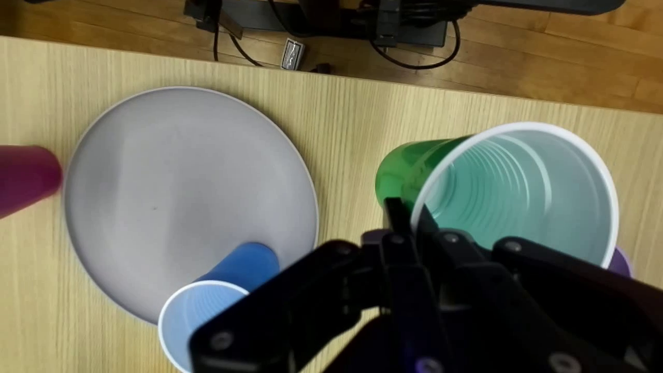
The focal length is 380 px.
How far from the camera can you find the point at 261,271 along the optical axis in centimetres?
36.5

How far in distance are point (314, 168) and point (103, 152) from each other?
0.220 meters

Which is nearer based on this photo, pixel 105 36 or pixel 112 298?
pixel 112 298

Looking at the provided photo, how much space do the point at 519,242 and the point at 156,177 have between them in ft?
1.232

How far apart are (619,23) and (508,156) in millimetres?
1224

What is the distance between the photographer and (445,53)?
3.676 ft

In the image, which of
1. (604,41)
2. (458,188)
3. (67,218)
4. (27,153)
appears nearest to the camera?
(458,188)

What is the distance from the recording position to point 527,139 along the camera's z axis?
0.177 meters

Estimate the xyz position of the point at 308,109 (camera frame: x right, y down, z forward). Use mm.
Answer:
(-26, -79, 388)

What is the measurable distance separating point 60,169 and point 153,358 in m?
0.237

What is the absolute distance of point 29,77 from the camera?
0.390m

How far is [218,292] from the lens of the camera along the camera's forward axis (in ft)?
1.243

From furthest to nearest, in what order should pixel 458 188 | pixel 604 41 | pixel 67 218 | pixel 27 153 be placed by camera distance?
pixel 604 41 → pixel 67 218 → pixel 27 153 → pixel 458 188

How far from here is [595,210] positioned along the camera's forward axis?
0.529 ft

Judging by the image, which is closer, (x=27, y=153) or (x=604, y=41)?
(x=27, y=153)

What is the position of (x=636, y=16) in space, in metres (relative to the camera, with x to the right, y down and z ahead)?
(0.862, -0.484, 1.082)

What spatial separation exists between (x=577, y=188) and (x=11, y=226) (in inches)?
20.83

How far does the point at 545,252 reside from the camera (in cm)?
12.0

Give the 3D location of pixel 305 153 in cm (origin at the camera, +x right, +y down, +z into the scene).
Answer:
(-2.9, -3.5, 39.6)

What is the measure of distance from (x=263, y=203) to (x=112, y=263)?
0.183 meters

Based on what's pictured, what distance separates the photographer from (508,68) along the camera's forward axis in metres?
1.126

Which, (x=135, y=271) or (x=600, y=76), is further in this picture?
(x=600, y=76)

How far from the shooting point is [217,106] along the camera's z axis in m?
0.386
